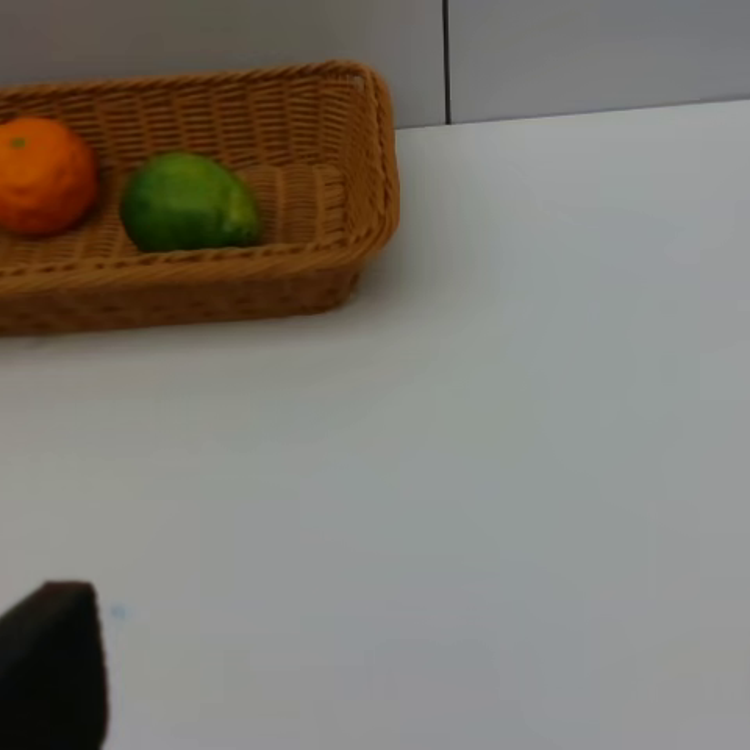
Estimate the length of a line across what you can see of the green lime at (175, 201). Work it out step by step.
Physical size ≈ 7.8 cm
Opposite edges: (120, 204), (254, 197)
Size in pixels = √((254 − 120)² + (204 − 197)²) = 134 px
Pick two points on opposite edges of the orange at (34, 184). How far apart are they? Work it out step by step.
Physical size ≈ 7.2 cm
Opposite edges: (34, 117), (34, 235)
Size in pixels = 235 − 117 = 118 px
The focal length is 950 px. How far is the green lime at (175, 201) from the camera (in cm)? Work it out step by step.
Depth = focal length × physical size / size in pixels = 950 × 7.8 / 134 = 55.3 cm
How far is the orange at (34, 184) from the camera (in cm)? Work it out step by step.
Depth = focal length × physical size / size in pixels = 950 × 7.2 / 118 = 58.0 cm
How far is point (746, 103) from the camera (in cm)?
70.7
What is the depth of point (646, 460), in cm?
48.2
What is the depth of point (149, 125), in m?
0.65
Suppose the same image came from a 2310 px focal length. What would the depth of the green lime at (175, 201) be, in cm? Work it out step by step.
Depth = focal length × physical size / size in pixels = 2310 × 7.8 / 134 = 134.5 cm
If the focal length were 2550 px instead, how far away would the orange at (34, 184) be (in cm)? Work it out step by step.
Depth = focal length × physical size / size in pixels = 2550 × 7.2 / 118 = 155.6 cm
